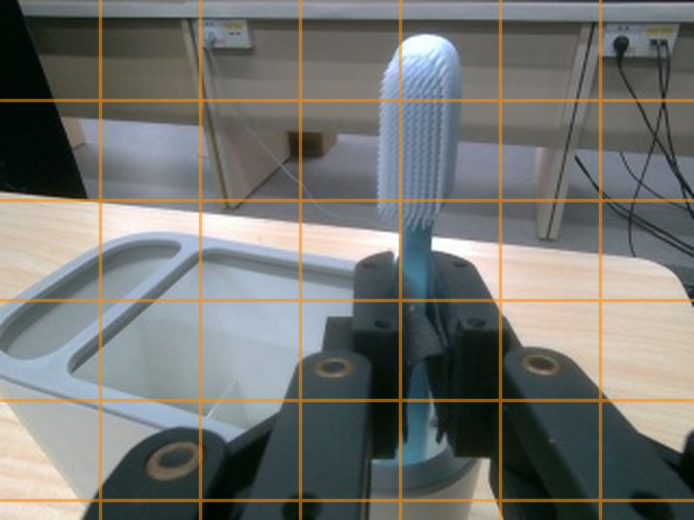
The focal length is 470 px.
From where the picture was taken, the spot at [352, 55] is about 1.41 metres away.
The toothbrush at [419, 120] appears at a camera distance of 0.08 metres.
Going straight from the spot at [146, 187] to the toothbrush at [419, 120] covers 2.18 metres.
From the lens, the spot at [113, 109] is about 1.76 metres away.
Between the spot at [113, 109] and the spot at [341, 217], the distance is 0.92 metres.
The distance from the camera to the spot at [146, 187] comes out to 2.06 metres.
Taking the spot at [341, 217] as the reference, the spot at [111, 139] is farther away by 0.85 metres.
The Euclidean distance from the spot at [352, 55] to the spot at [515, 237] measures 0.79 metres.
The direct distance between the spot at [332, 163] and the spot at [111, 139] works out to 1.30 metres.
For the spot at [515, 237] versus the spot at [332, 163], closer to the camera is the spot at [515, 237].
